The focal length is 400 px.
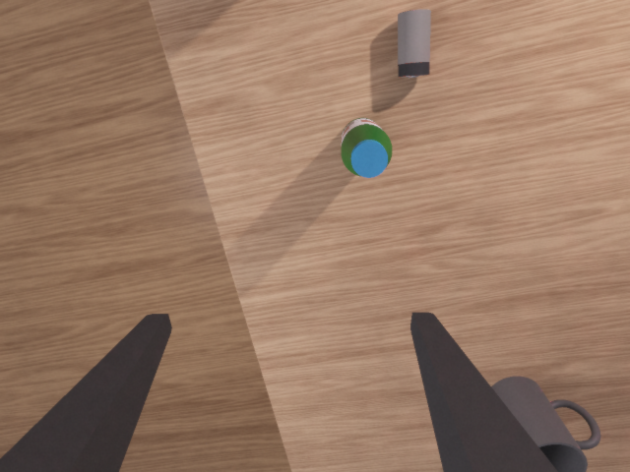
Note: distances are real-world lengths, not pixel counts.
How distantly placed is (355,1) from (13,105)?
1.107 metres

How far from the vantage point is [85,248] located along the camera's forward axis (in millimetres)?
1236

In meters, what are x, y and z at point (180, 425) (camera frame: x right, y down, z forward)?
(-0.489, 0.689, 1.459)

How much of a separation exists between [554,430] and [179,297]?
1.070m

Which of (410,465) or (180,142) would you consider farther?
(180,142)

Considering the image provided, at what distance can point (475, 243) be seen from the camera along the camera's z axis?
20.02 inches

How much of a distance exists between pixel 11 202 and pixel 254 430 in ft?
3.561

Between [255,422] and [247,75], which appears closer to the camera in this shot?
[247,75]

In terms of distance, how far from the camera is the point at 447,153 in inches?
18.62

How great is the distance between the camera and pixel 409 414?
1.997ft

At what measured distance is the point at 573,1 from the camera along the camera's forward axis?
1.353 ft

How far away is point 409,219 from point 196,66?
31.2cm

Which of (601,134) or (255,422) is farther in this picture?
(255,422)

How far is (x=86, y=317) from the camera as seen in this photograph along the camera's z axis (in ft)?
4.343

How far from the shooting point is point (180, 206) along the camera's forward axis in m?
1.169

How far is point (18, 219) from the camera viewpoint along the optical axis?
1218 millimetres

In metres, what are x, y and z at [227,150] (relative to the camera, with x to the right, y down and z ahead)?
(-0.106, -0.104, 0.489)
